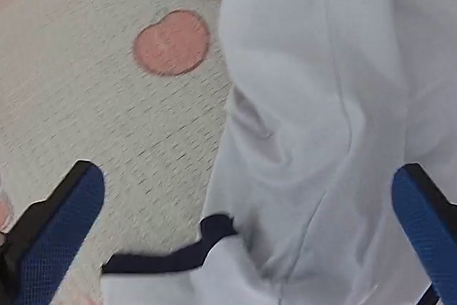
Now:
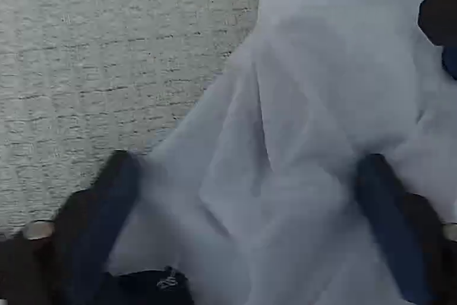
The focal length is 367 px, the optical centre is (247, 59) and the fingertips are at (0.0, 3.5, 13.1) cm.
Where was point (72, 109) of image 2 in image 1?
[165, 176]
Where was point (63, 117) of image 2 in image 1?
[162, 183]
